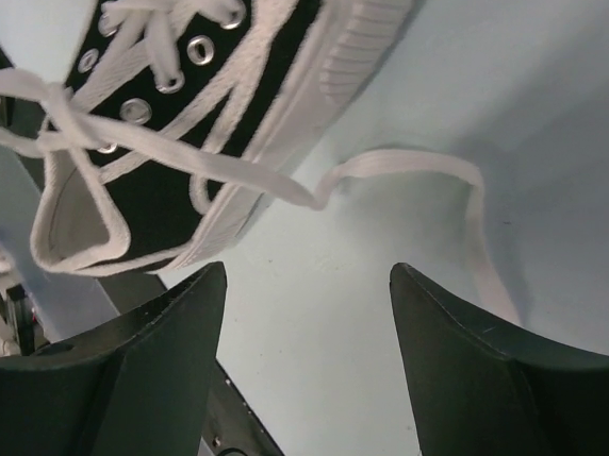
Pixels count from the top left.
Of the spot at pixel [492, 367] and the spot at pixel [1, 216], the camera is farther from the spot at pixel [1, 216].
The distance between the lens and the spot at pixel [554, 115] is 11.6 cm.
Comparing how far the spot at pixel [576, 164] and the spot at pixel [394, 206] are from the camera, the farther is the spot at pixel [394, 206].
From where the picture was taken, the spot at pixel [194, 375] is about 11.0 cm away.
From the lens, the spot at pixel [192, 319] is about 10.8 cm away.
